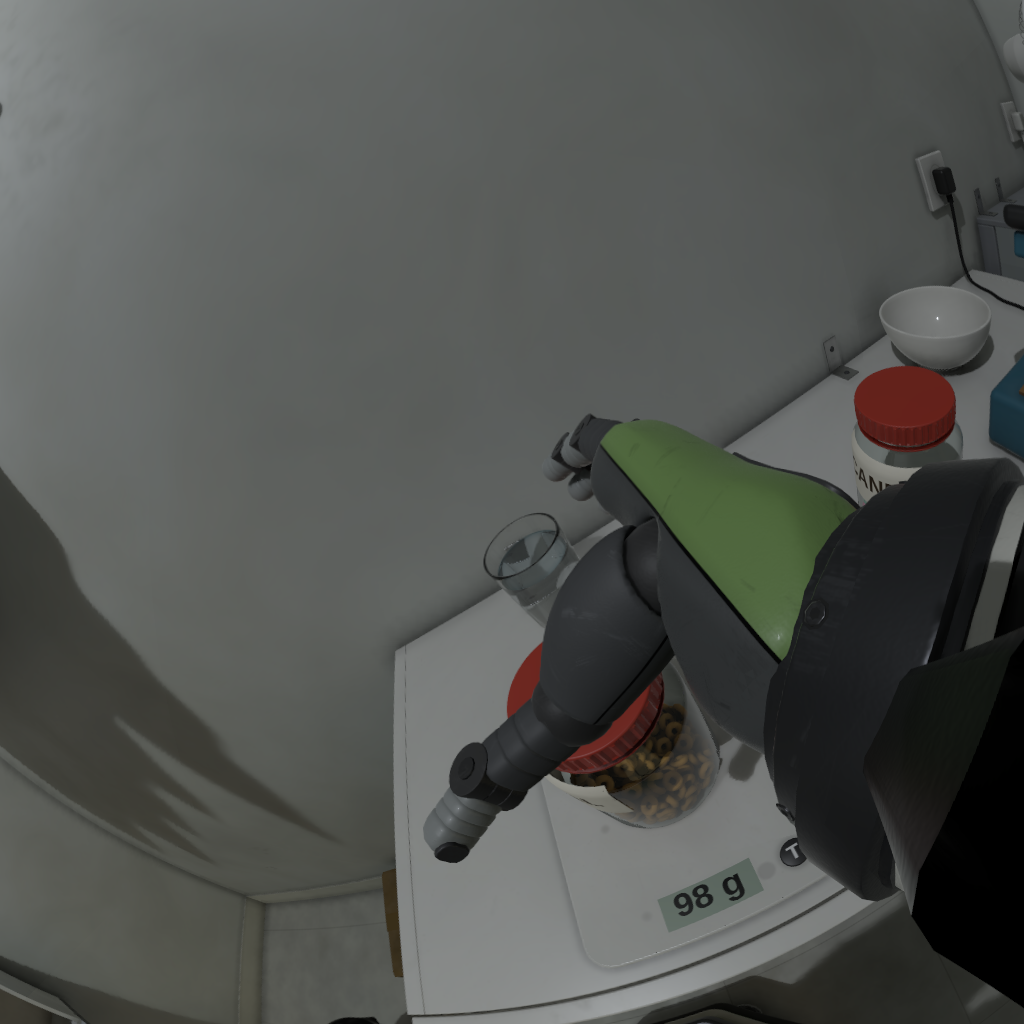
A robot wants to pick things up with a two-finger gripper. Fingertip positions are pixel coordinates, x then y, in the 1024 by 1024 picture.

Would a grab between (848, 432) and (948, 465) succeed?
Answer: Yes

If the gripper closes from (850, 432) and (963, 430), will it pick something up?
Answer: Yes

